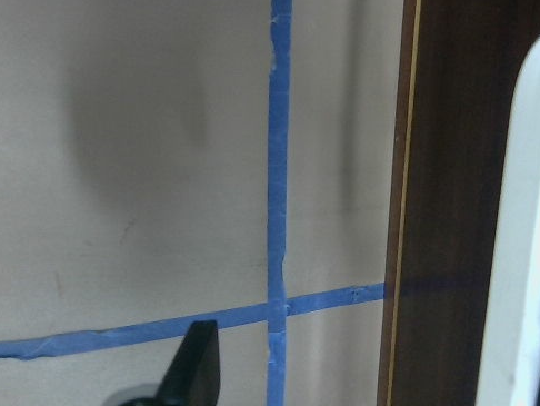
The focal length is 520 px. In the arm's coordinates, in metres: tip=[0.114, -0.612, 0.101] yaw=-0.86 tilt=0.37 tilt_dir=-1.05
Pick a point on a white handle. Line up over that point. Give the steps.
White handle: pixel (536, 216)
Spot straight below the gripper: (265, 230)
Error right in the image ≈ 0.034 m
Error up in the image ≈ 0.045 m
Image right, in the arm's axes = (cos(yaw), sin(yaw)) = (cos(-0.86), sin(-0.86)) = (0.652, -0.758)
Image up, in the arm's axes = (-sin(yaw), cos(yaw)) = (0.758, 0.652)
Move = error right × image right + error up × image up = 0.034 × (0.652, -0.758) + 0.045 × (0.758, 0.652) = (0.056, 0.004) m
Goal = tip + move = (0.114, -0.612) + (0.056, 0.004) = (0.170, -0.608) m
Distance to move = √(0.056² + 0.004²) = 0.056 m
Lined up already (within 0.02 m)? 0.056 ≥ 0.02, so no
